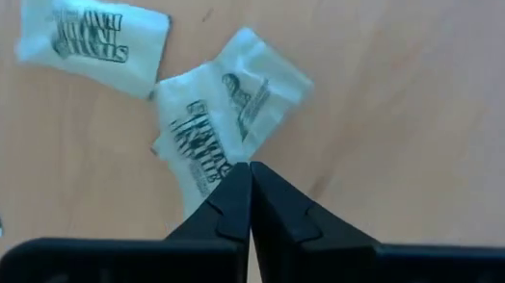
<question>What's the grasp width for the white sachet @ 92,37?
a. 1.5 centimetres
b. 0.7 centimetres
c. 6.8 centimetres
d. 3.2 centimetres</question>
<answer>d</answer>
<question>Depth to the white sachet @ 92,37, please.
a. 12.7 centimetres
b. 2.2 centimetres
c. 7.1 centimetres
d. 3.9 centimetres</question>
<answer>a</answer>
